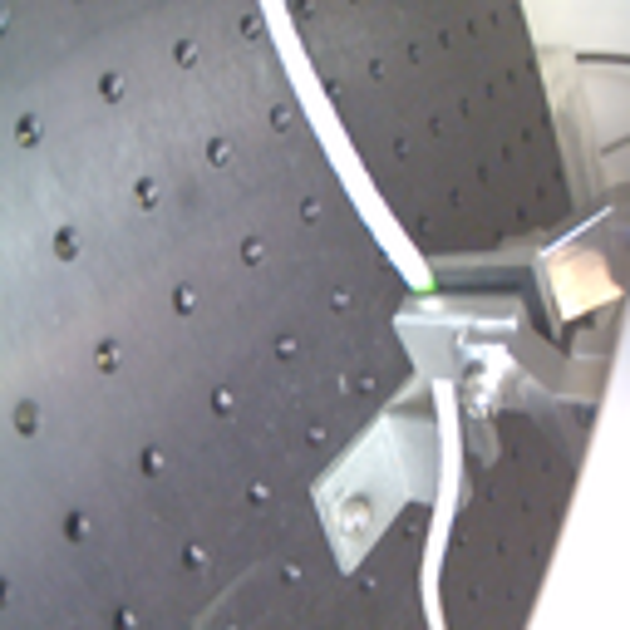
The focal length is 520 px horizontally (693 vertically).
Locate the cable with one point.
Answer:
(346, 159)

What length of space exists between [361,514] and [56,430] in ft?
0.324

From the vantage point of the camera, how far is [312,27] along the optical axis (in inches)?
6.76

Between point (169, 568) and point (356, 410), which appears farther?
point (356, 410)

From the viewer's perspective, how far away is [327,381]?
172 millimetres

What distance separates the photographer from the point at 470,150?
22.1 cm

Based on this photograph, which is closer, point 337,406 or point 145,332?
point 145,332

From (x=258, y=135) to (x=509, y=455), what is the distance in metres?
0.161

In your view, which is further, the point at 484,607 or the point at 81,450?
the point at 484,607

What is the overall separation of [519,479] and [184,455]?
6.68 inches

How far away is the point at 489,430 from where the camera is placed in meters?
0.179

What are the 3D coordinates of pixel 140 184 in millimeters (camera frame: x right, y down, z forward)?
(-49, -29, 143)

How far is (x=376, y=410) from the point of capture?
0.184 meters

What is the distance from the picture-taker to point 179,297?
14.2 centimetres

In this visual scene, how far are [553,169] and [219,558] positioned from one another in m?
0.231

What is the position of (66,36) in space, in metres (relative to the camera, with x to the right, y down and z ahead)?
(-0.066, -0.057, 0.123)

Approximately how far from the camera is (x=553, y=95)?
0.506 metres

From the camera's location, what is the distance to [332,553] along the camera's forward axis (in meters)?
0.171
